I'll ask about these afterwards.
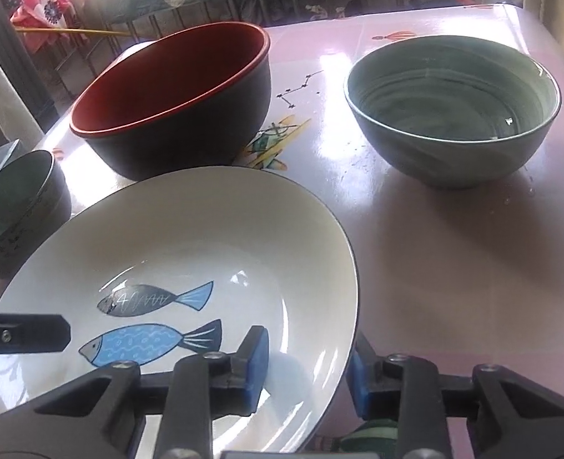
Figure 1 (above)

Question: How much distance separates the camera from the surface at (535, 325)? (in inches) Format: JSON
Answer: {"result_in": 7.0}

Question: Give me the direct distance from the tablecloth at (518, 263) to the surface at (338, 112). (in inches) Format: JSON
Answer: {"result_in": 7.6}

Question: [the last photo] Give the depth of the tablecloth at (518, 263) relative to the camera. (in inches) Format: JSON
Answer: {"result_in": 8.0}

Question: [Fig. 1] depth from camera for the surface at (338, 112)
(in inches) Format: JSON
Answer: {"result_in": 13.3}

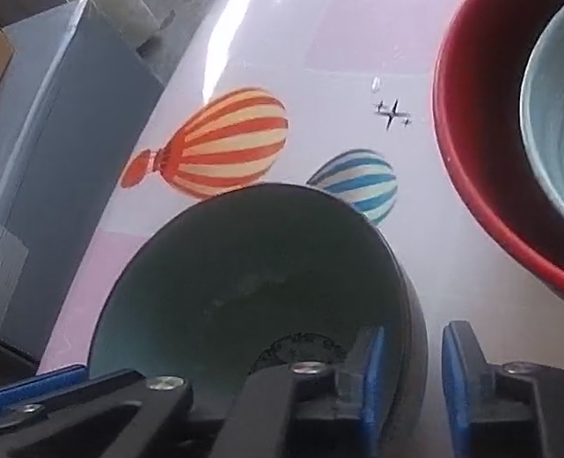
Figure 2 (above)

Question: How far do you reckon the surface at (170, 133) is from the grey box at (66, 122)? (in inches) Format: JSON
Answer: {"result_in": 12.1}

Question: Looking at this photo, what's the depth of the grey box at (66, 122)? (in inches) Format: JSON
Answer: {"result_in": 25.1}

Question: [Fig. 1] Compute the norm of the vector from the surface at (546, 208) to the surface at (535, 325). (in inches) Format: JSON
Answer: {"result_in": 3.3}

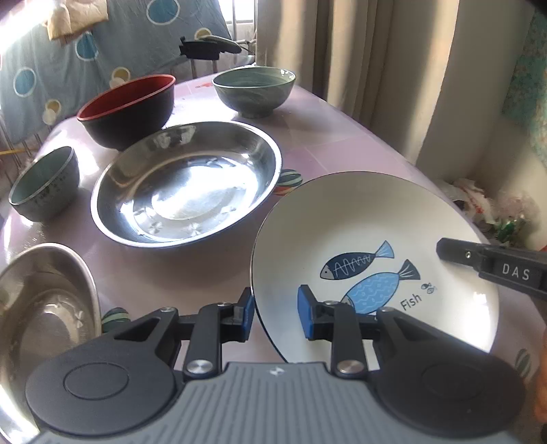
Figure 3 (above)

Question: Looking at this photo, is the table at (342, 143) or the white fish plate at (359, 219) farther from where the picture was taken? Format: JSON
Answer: {"result": "table"}

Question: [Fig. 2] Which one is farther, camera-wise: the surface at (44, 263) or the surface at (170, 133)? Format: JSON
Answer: {"result": "surface at (44, 263)"}

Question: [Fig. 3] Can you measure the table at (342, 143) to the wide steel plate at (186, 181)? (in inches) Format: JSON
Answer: {"result_in": 7.9}

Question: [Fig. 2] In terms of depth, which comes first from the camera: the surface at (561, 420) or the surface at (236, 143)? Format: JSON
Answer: {"result": "surface at (561, 420)"}

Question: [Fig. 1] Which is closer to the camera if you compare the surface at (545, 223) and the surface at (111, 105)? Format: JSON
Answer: {"result": "surface at (545, 223)"}

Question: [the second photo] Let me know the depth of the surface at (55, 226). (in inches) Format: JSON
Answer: {"result_in": 24.1}

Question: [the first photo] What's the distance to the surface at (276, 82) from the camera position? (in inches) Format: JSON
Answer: {"result_in": 15.7}

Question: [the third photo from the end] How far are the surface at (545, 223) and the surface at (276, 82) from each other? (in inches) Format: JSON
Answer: {"result_in": 11.2}

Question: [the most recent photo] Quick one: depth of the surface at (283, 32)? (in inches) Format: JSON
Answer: {"result_in": 24.0}

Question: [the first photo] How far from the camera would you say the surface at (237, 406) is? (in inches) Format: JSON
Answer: {"result_in": 3.6}

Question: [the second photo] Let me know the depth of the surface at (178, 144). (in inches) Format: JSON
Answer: {"result_in": 14.5}

